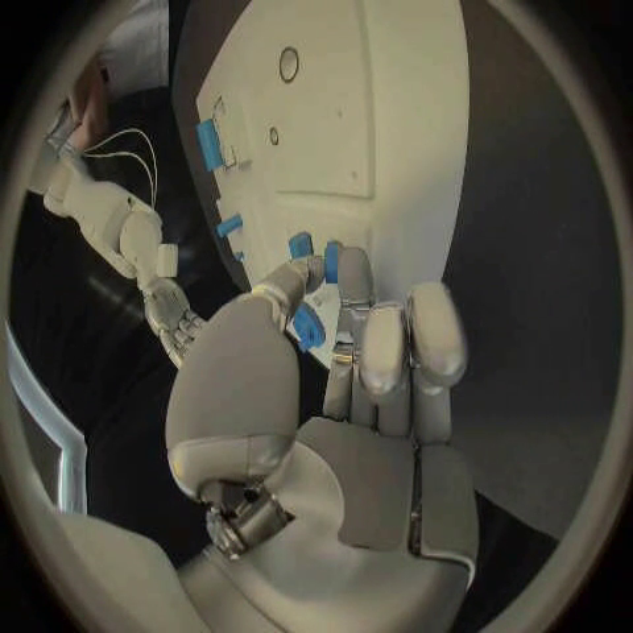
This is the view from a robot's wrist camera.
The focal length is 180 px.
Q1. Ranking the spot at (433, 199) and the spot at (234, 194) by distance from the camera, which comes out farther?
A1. the spot at (234, 194)

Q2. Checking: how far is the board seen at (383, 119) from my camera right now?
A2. 7.1 cm

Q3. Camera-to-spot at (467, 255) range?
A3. 7.6 cm

